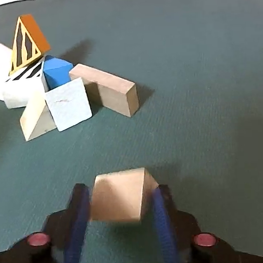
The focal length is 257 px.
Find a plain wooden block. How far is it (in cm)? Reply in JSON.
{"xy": [115, 204], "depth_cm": 12.1}
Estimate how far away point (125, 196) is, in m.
0.12
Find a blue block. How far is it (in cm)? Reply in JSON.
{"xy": [57, 70], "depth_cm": 21.8}
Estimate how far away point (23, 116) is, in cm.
21.3
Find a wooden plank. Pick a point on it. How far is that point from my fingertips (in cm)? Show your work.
Where the fingertips would meet: pixel (122, 197), depth: about 12.9 cm
Wooden plank: pixel (115, 91), depth: about 19.4 cm
Forward = object depth - fingertip depth = 19.4 - 12.9 = 6.5 cm
Right of the fingertips: about -0.5 cm
Down from the fingertips: about -6.3 cm
Total distance = sqrt(forward^2 + right^2 + down^2) = sqrt(6.5^2 + (-0.5)^2 + (-6.3)^2) = 9.1 cm
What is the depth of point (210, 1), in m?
0.36
